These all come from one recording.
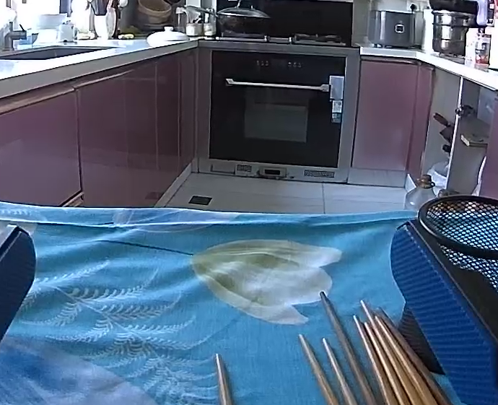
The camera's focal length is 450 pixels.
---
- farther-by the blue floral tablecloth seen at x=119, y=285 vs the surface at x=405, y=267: 0.24 metres
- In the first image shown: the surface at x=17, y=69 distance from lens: 0.93 metres
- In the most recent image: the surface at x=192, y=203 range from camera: 2.26 metres
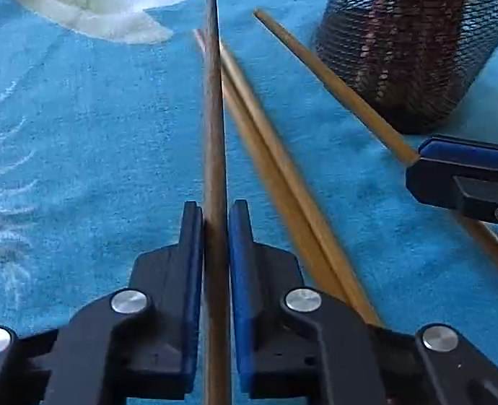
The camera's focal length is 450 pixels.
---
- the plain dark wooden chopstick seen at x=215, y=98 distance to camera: 0.16 metres
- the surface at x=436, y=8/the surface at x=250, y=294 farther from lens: the surface at x=436, y=8
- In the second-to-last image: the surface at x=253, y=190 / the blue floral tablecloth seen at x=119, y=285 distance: 2.12 metres
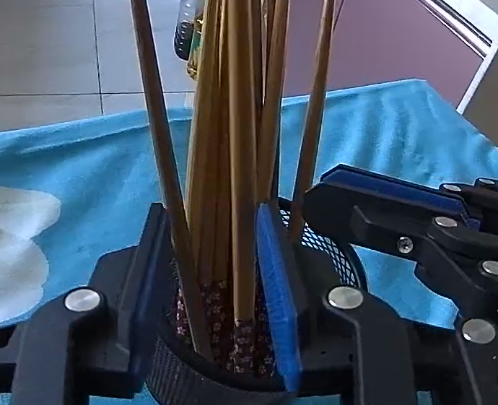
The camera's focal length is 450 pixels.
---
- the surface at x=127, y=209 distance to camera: 0.29 metres
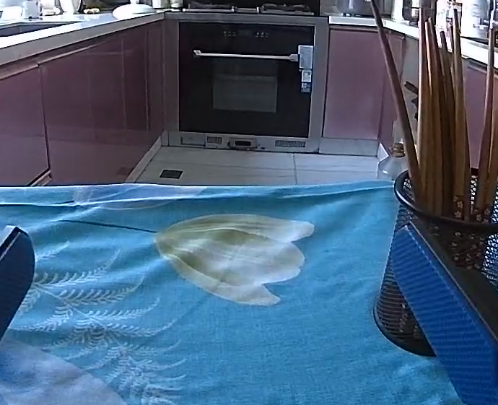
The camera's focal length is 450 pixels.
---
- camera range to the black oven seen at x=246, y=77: 2.41 metres
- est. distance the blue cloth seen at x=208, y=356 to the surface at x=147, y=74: 2.05 metres
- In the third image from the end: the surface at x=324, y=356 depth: 0.07 metres
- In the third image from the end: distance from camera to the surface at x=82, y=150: 0.15 metres
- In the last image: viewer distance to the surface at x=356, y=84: 2.39 metres
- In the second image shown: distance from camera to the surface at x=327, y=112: 0.19 metres
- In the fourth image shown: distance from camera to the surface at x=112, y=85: 1.64 metres
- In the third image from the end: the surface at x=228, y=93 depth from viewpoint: 0.18 metres
